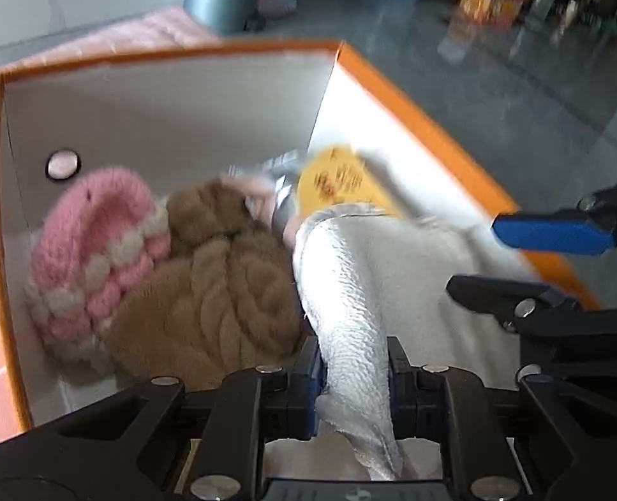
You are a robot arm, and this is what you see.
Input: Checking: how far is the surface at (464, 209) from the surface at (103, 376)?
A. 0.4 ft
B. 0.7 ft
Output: B
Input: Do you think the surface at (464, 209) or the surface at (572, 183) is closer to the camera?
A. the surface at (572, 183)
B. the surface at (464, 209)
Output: B
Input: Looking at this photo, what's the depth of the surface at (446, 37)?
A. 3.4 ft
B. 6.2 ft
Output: B
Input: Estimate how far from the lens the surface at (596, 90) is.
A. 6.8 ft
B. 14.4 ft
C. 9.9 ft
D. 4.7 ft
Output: A
